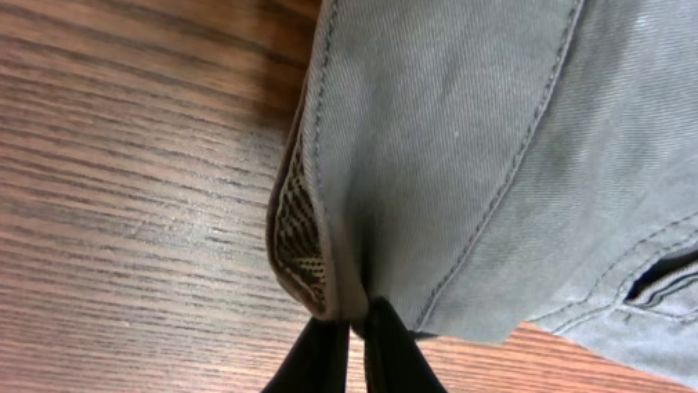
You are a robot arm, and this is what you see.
Give me the depth of the grey shorts at pixel (510,115). [meters]
0.109 m
From the wrist cam's point of view, where is the grey shorts at pixel (510,115) relative to the gripper's aim, horizontally and vertically? [meters]
Right: 0.038 m, up: 0.033 m
